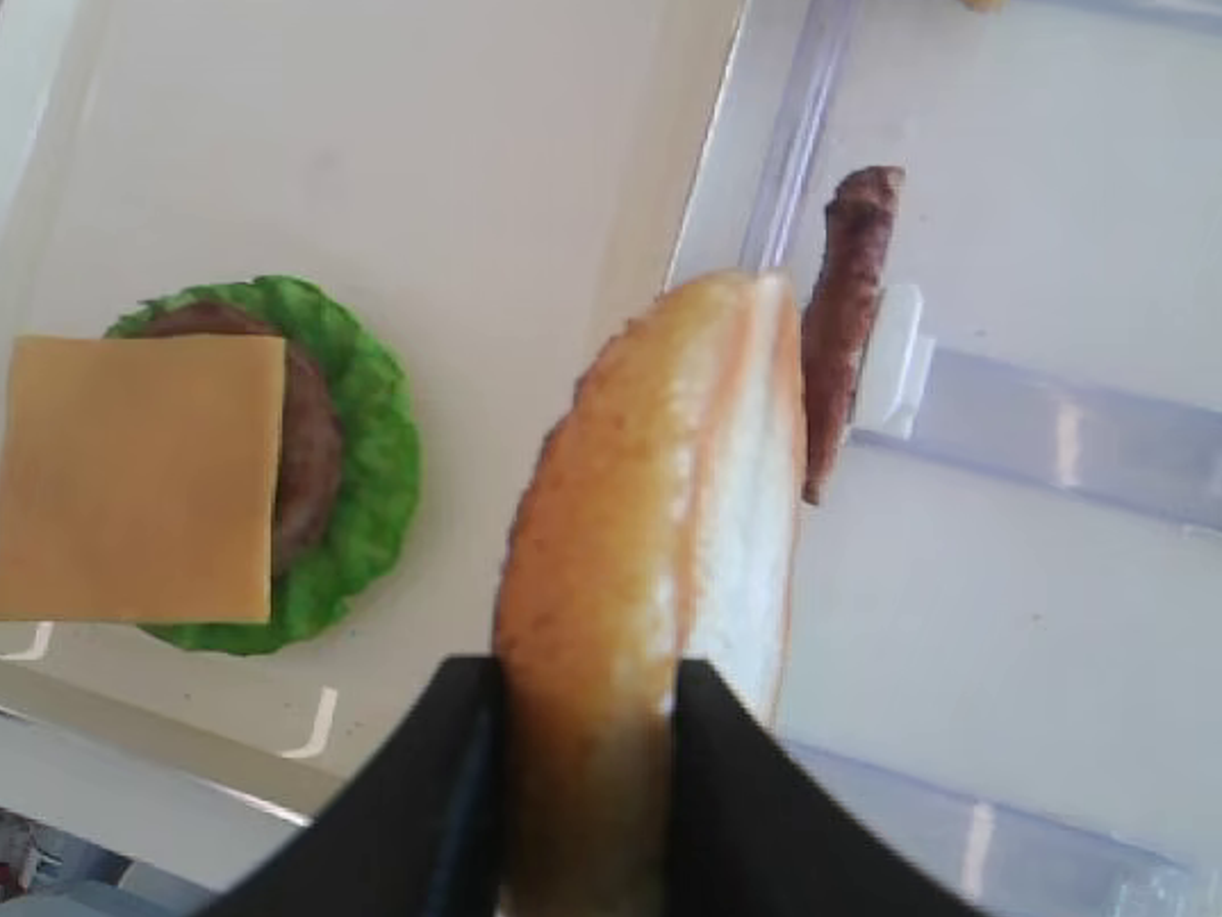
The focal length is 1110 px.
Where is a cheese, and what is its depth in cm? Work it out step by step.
Location: (142, 449)
Edge pixels: (130, 619), (140, 339)
Apparent size = sqrt((140 - 130)**2 + (619 - 339)**2) = 280 px
True size ~ 8.4 cm
Distance = focal length * true size / apparent size = 1110 * 8.4 / 280 = 33.3 cm
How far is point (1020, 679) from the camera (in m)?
0.33
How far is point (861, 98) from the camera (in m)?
0.35
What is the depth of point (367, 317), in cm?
37.4
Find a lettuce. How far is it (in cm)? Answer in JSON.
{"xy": [374, 510], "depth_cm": 34.4}
